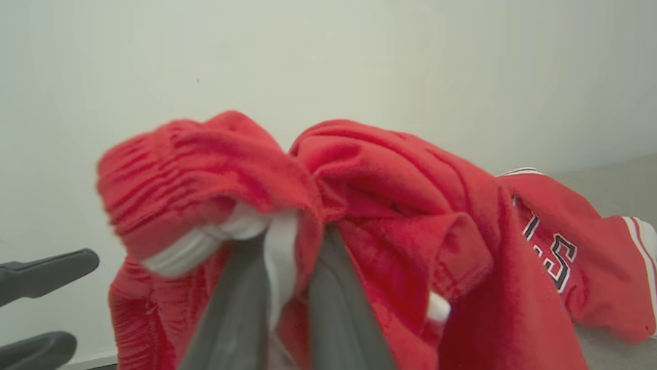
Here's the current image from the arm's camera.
**Question:** nearer the camera? the spot at column 23, row 238 or the spot at column 593, row 76
**Answer:** The spot at column 23, row 238

**Question:** Give the 3D distance separating the spot at column 210, row 39 and the spot at column 593, row 76.
**Answer:** ~0.755 m

**Question:** What's the camera depth reading for the spot at column 337, row 42?
**Answer:** ~0.614 m

**Question:** In this picture, how far from the camera is the spot at column 220, row 14?
**Answer:** ~0.550 m

**Question:** quick q: the spot at column 210, row 39 farther from cam than the spot at column 469, row 58? (yes/no)
**Answer:** No

